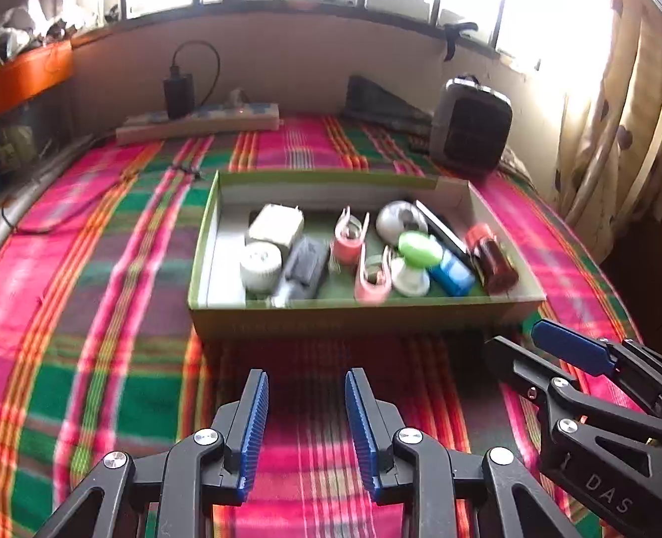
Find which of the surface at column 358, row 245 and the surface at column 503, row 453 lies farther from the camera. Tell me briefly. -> the surface at column 358, row 245
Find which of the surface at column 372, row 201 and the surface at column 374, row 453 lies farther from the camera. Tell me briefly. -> the surface at column 372, row 201
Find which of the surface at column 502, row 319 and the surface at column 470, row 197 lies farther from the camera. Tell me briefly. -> the surface at column 470, row 197
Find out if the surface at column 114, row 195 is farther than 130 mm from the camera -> Yep.
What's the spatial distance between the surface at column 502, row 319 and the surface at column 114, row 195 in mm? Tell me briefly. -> Around 378 mm, point to point.
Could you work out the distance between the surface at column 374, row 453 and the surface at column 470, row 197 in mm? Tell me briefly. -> Around 273 mm.
